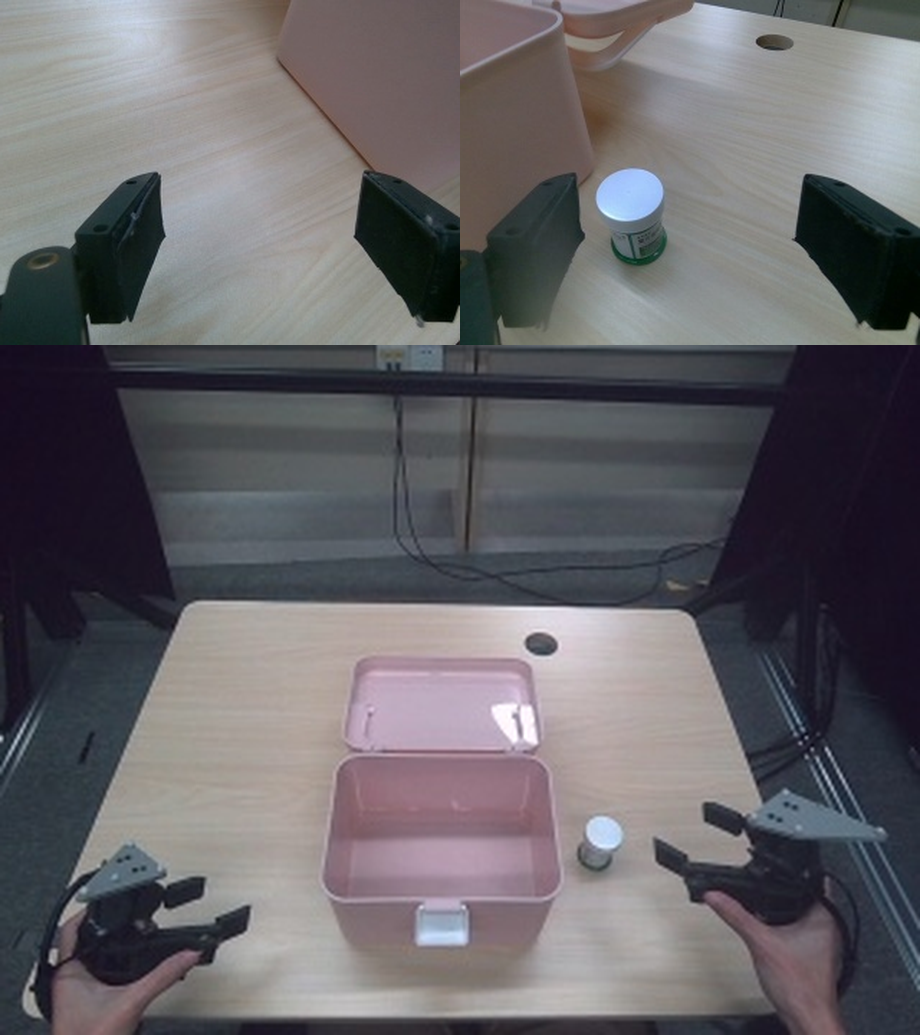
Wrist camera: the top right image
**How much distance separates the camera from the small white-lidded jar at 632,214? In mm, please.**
171 millimeters

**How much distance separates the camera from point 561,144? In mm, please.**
215 millimeters

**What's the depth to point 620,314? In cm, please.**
18.7 centimeters

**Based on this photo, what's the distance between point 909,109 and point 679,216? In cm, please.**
25.6 centimeters

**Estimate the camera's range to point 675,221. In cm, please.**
23.3 centimeters

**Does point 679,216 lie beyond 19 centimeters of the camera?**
yes

